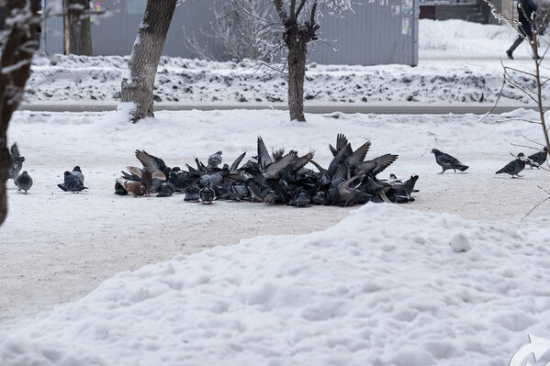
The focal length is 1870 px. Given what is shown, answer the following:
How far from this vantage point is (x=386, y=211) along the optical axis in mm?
11653

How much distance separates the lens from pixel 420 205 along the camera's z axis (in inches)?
645

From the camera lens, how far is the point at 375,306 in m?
8.60

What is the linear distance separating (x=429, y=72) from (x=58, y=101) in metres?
11.1

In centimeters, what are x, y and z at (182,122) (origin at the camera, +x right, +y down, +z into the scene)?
(-138, -90, 2778)

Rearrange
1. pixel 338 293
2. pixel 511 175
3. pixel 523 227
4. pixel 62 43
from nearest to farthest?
1. pixel 338 293
2. pixel 523 227
3. pixel 511 175
4. pixel 62 43

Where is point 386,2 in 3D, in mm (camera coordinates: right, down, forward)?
(3181, -5177, 53536)

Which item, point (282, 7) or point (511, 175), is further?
point (282, 7)

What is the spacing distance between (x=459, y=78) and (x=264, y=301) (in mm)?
31874

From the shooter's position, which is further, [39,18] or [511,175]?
[511,175]

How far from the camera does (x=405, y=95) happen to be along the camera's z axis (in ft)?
127

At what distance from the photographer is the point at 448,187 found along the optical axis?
18583mm

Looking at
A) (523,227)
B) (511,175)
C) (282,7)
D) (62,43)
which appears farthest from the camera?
(62,43)

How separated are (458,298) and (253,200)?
820cm

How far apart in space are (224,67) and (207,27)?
7072mm

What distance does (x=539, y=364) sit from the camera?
7.53 m

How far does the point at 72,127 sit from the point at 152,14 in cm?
209

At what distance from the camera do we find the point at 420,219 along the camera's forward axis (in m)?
11.4

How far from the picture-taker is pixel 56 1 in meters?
5.07

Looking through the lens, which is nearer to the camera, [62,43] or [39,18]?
[39,18]

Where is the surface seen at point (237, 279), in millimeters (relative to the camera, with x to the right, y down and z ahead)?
(-196, 502, 9756)

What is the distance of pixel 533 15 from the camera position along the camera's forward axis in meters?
14.3

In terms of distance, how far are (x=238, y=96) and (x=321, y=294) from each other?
96.7ft
